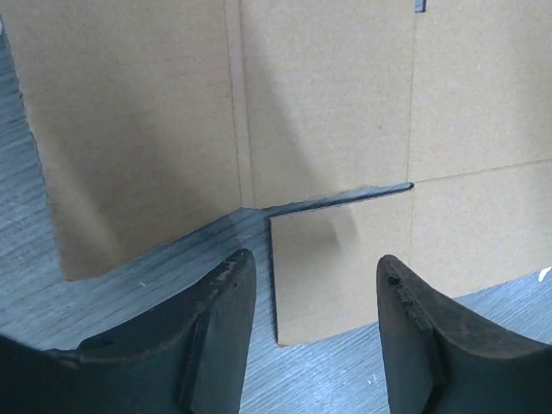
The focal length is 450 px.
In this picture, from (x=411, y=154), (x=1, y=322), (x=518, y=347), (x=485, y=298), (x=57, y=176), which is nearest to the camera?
(x=518, y=347)

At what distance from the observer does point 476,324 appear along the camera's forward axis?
81mm

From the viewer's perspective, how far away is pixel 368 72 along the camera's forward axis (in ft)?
0.478

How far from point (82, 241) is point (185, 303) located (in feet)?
0.138

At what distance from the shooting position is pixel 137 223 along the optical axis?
0.131 metres

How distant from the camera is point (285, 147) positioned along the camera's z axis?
144 millimetres

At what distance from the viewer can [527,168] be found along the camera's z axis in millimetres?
186

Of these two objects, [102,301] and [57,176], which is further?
[102,301]

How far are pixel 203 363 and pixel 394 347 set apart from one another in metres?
0.046

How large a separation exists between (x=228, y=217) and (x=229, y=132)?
0.030 meters

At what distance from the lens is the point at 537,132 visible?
0.180 meters

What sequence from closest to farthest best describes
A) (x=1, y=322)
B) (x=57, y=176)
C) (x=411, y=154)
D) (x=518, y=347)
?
(x=518, y=347)
(x=57, y=176)
(x=1, y=322)
(x=411, y=154)

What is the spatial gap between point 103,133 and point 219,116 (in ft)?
0.104

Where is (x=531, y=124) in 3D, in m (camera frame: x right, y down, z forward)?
(0.108, -0.035, 0.178)

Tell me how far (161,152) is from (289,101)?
4.2cm

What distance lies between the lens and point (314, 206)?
0.159 meters

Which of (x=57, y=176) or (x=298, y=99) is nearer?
(x=57, y=176)

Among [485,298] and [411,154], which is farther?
[485,298]

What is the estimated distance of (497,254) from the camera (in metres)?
0.198

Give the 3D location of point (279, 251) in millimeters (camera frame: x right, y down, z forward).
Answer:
(2, 16, 158)

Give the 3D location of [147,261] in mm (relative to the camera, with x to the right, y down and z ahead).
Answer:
(-40, 17, 145)

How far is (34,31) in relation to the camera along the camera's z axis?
0.105 m

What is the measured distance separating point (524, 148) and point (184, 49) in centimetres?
14.5
